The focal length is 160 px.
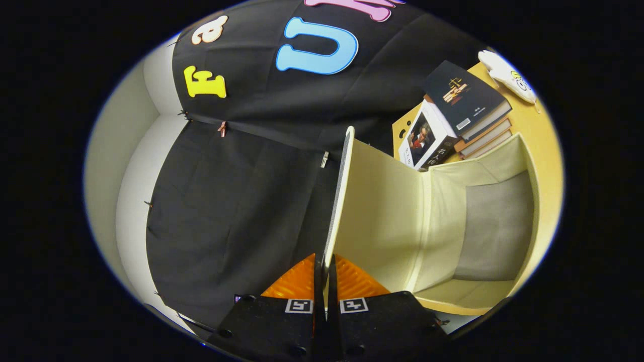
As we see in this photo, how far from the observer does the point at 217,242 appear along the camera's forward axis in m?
0.69

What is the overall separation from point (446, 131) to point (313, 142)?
31.46 inches

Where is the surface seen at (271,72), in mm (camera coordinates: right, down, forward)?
(-250, -603, 540)

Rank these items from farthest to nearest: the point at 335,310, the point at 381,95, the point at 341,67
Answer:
1. the point at 381,95
2. the point at 341,67
3. the point at 335,310

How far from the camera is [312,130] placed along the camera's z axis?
0.90 meters

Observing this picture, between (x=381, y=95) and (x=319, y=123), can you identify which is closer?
(x=381, y=95)

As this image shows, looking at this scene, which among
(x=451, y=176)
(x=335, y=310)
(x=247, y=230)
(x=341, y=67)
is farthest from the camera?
(x=247, y=230)

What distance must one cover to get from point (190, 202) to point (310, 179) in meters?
0.74

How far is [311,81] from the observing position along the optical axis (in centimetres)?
58.9

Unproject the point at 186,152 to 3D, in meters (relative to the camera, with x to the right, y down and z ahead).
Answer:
(-0.910, -0.262, 0.766)

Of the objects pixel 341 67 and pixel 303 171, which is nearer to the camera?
pixel 341 67

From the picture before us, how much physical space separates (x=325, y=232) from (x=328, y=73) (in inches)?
36.02

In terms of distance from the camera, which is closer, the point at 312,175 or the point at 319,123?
the point at 319,123

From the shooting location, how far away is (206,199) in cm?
74.2

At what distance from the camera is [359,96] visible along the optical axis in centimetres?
63.6

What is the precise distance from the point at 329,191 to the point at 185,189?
88.8cm

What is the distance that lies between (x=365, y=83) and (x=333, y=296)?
0.78 meters

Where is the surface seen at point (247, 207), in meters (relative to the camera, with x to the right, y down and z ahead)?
(-0.421, 0.122, 0.810)

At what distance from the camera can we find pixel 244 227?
2.531ft

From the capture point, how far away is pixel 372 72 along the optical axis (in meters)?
0.49

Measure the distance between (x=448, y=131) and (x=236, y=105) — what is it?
1009 mm

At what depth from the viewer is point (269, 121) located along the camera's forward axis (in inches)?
33.52

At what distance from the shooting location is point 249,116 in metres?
0.82
